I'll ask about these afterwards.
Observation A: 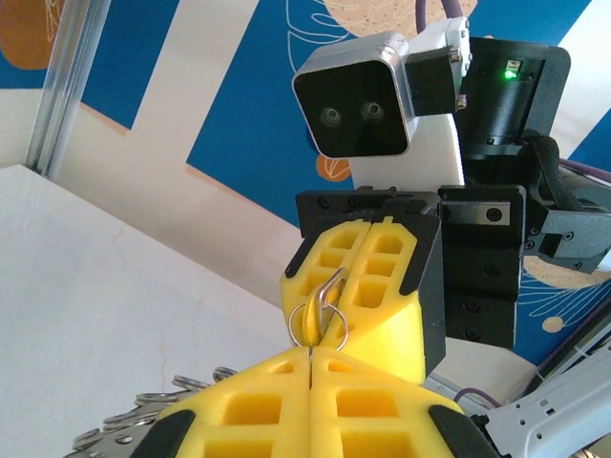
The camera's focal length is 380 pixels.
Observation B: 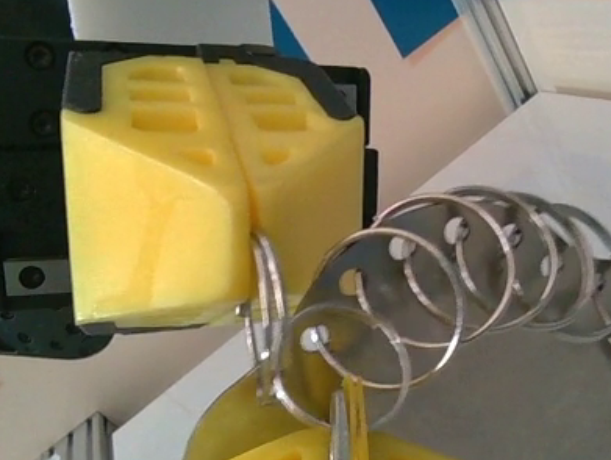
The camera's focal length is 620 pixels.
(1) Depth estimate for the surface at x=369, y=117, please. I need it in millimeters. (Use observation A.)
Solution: 147
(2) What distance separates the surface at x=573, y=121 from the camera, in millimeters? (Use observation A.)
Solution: 574
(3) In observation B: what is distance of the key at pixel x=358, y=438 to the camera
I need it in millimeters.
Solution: 72
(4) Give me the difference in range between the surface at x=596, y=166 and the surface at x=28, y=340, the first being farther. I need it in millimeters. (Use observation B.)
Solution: 356
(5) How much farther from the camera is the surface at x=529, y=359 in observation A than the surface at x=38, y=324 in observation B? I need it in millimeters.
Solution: 463
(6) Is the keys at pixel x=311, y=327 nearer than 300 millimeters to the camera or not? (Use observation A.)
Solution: Yes.
